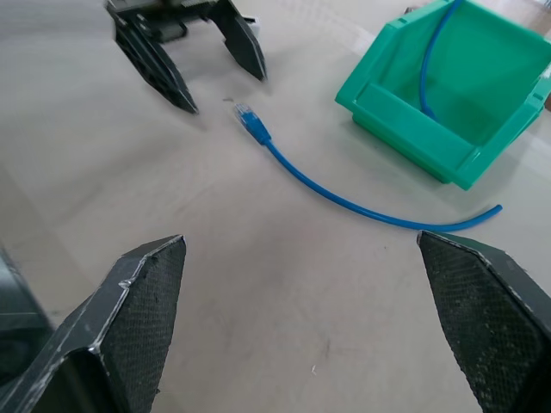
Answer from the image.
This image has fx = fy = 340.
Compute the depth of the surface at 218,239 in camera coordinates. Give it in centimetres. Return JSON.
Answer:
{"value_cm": 20.0}
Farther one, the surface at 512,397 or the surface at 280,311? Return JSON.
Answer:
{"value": "surface at 280,311"}
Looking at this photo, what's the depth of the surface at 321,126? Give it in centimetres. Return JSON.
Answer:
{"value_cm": 27.8}
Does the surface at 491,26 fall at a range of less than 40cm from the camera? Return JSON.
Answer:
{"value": true}
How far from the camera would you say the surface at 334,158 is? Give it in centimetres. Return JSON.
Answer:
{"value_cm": 25.8}
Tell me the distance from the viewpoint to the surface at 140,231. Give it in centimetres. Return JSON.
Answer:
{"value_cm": 19.4}
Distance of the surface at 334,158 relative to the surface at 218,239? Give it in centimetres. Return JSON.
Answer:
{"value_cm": 11.3}
